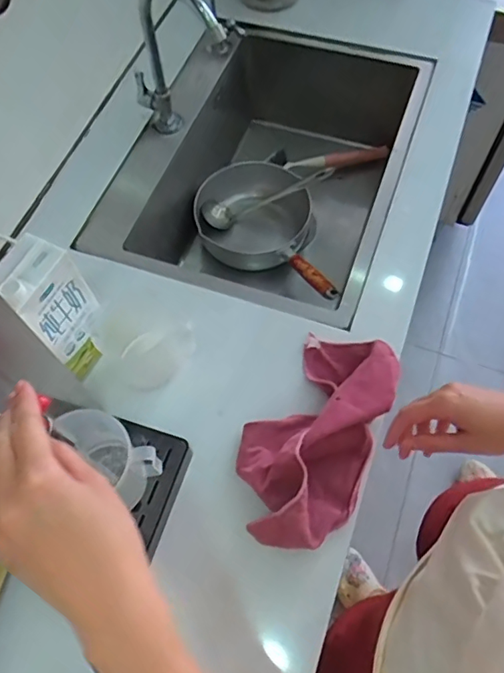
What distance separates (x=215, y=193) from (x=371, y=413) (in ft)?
2.141

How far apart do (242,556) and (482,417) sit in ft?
1.183

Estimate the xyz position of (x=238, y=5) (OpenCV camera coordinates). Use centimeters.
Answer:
(-2.8, -72.2, 114.5)

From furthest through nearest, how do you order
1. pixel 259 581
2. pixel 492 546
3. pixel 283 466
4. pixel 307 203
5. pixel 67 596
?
1. pixel 307 203
2. pixel 259 581
3. pixel 283 466
4. pixel 492 546
5. pixel 67 596

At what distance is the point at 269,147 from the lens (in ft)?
4.143

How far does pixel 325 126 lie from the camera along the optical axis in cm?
118.3

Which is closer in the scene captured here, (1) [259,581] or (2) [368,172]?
(1) [259,581]

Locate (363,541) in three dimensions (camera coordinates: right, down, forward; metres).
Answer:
(0.319, 0.587, 1.502)

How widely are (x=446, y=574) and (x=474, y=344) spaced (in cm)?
134.5

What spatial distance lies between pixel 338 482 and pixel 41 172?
829mm

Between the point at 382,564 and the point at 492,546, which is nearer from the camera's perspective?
the point at 492,546

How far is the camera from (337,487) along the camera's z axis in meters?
0.636

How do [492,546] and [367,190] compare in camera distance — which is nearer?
[492,546]

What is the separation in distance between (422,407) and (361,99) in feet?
2.756

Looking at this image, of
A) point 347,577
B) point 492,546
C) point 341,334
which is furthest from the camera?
point 347,577

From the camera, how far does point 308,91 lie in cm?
113.9

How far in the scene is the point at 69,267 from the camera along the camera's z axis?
1.936 ft

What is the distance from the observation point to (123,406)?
68.7 centimetres

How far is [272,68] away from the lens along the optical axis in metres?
1.126

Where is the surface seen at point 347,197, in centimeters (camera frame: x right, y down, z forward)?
(21.0, -30.4, 114.7)

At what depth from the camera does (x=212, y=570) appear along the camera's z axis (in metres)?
0.642

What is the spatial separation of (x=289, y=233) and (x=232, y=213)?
130 millimetres

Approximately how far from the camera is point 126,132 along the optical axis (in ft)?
3.277
